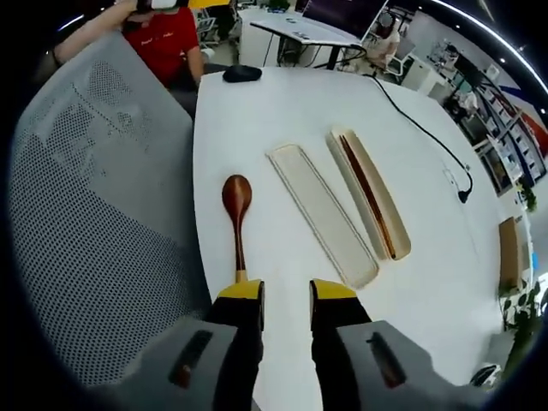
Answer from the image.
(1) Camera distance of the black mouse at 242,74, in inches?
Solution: Along the camera's viewing axis, the black mouse at 242,74 is 14.4 inches out.
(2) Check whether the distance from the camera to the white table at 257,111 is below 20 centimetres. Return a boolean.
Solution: false
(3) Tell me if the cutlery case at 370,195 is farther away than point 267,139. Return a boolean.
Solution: false
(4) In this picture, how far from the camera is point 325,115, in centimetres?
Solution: The estimated depth of point 325,115 from the camera is 34.9 centimetres.
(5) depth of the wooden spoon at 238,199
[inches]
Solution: The distance between the lens and the wooden spoon at 238,199 is 9.0 inches.
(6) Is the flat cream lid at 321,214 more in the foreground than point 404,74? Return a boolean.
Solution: true
